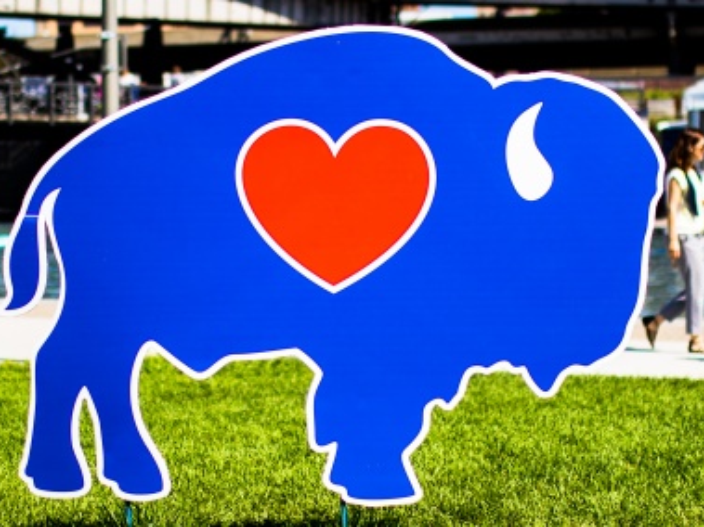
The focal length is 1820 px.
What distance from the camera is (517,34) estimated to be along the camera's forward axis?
68.9 meters

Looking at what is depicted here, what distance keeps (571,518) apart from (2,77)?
62593mm

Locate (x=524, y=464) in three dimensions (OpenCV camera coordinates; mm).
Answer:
(790, 922, 8351)

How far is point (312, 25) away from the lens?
5484 cm

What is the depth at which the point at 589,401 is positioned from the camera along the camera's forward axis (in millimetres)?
10450

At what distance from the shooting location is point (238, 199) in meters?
6.06

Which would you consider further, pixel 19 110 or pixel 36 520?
pixel 19 110

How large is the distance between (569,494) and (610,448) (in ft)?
3.89

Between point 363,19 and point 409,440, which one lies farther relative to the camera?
point 363,19

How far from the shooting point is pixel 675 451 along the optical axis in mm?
8678

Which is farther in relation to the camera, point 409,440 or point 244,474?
point 244,474

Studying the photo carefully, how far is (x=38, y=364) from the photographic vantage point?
6.13m

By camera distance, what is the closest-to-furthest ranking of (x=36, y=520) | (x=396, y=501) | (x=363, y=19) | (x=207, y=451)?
1. (x=396, y=501)
2. (x=36, y=520)
3. (x=207, y=451)
4. (x=363, y=19)

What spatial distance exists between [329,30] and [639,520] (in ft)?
7.95

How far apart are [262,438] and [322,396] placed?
3227 mm

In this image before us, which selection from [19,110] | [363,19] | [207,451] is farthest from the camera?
[363,19]

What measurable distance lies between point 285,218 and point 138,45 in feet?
194

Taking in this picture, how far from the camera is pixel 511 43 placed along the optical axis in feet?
226

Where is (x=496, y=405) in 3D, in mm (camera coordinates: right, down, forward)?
(815, 800, 10273)

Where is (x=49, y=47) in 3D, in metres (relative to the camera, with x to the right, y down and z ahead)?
(-12.31, -8.80, 74.08)

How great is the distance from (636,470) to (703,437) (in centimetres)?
104

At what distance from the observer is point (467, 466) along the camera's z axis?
831 cm

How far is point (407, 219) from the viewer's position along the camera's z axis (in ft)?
19.8
